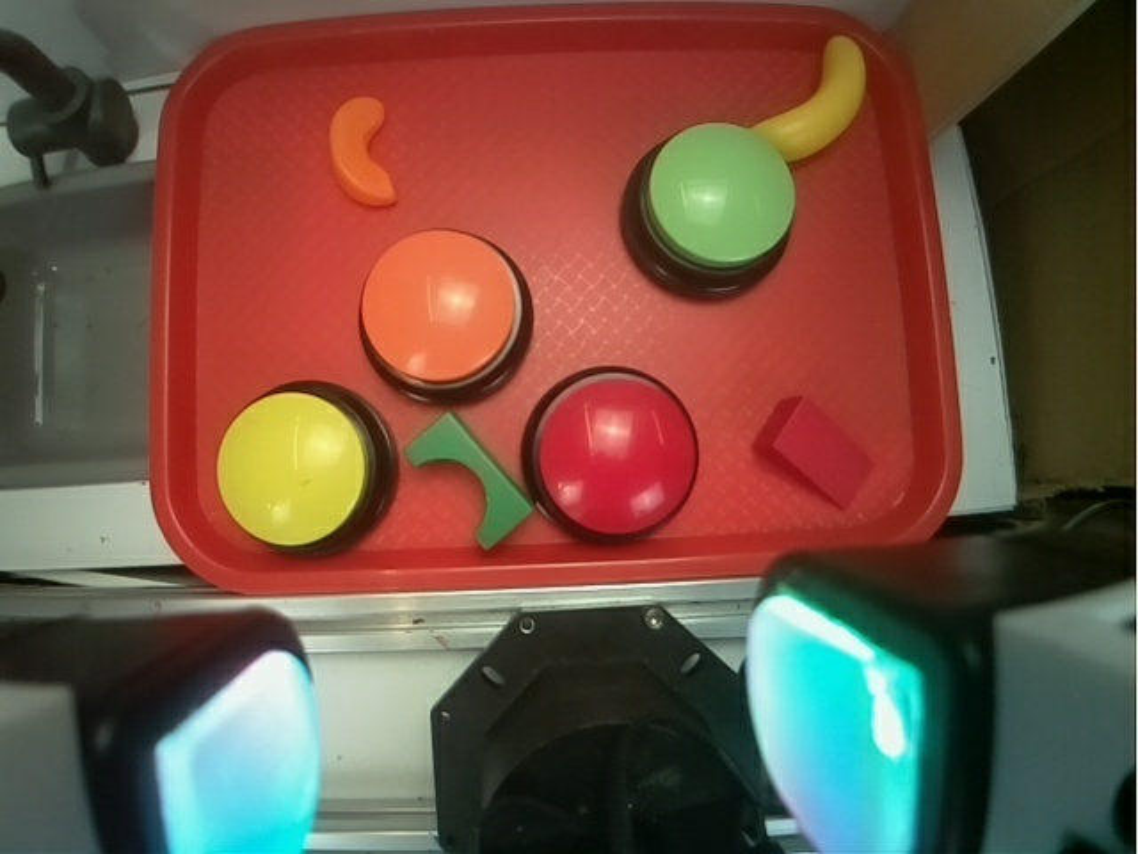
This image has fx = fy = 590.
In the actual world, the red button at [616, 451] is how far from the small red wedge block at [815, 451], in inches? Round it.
about 4 inches
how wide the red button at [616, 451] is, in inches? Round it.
about 3 inches
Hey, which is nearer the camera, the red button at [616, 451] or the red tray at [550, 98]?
the red button
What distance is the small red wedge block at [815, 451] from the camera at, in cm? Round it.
about 29 centimetres
